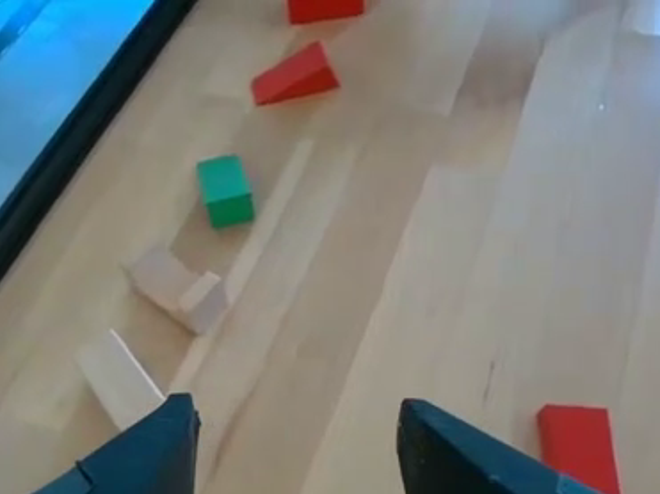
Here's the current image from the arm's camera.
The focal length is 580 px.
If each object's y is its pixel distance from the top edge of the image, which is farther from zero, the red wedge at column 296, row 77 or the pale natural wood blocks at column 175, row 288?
The pale natural wood blocks
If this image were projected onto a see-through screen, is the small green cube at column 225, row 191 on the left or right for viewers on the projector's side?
Left
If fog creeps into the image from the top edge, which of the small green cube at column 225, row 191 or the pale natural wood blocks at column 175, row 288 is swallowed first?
The small green cube
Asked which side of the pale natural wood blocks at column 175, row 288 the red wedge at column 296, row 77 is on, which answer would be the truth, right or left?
Right
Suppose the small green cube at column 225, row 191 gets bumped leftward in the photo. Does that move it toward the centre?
No
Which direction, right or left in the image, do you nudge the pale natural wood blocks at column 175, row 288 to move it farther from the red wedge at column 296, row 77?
Left
